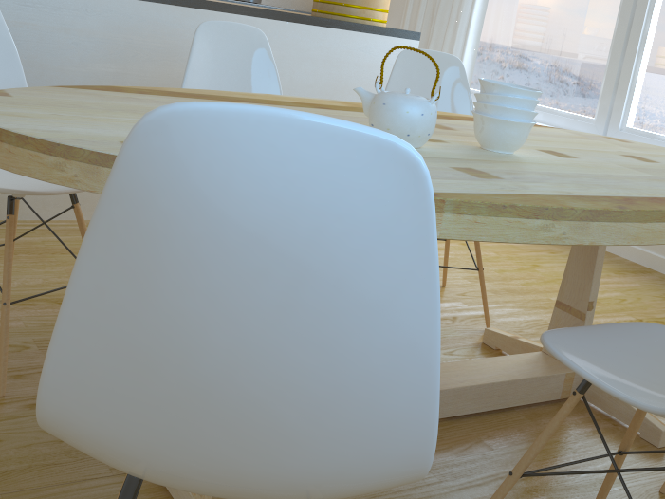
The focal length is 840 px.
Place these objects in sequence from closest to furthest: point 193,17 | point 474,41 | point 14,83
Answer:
1. point 14,83
2. point 193,17
3. point 474,41

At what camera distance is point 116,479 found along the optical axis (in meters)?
1.73

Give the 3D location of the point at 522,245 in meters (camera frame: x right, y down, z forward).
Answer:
(0.94, -0.03, 4.24)

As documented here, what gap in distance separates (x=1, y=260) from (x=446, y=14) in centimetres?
339

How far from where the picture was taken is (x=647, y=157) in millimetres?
2346

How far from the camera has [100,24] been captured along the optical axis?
3.17 metres

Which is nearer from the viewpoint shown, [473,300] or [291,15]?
[473,300]

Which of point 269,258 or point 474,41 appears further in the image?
point 474,41

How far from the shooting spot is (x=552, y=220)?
4.70 feet

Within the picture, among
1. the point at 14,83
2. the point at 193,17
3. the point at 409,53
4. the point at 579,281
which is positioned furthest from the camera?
the point at 193,17

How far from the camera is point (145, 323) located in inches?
31.7

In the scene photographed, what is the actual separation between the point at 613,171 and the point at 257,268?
1.42 metres

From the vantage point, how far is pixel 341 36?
12.4 ft

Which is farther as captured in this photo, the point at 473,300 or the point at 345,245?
the point at 473,300

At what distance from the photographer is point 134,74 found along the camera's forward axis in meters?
3.31

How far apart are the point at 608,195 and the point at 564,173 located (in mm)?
207

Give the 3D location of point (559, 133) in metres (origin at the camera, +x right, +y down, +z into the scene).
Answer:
(0.70, -0.36, 2.62)

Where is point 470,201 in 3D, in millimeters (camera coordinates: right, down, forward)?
(220, -77, 1355)

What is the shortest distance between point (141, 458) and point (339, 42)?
3.12 meters

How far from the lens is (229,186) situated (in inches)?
28.5

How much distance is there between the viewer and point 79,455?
5.87 feet

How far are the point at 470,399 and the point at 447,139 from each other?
70 cm

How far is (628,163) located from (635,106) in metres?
2.41
